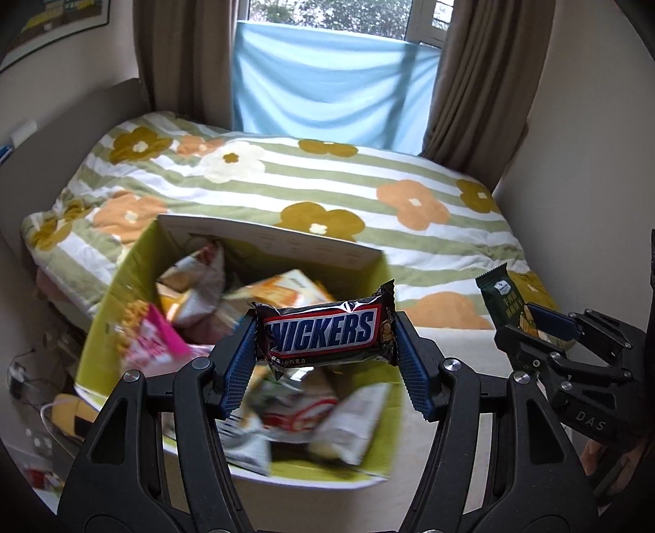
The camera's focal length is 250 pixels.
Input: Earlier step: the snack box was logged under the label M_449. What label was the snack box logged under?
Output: M_449
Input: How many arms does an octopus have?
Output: Eight
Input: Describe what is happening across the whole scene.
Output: A black gripper holds a wrapped candy bar above an open box of packaged snacks. Another black gripper on the right holds a dark green packet. Behind them is a bed with flowered, striped bedding, next to a window partly covered by a light blue cloth.
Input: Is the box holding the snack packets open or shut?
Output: Open
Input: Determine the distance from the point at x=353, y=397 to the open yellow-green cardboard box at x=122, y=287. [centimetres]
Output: 27.8 cm
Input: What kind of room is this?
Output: It looks like a bedroom, with a bed beside a curtained window.
